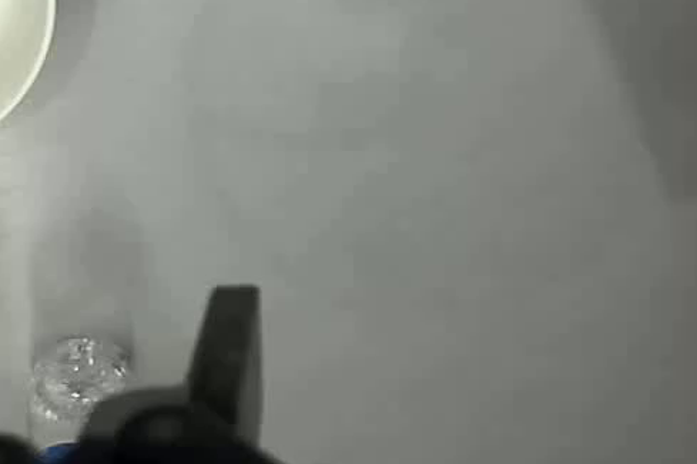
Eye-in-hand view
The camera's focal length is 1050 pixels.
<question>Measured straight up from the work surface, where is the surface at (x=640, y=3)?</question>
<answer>Around 0.0 centimetres</answer>
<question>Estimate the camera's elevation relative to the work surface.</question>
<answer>Around 54.3 centimetres</answer>
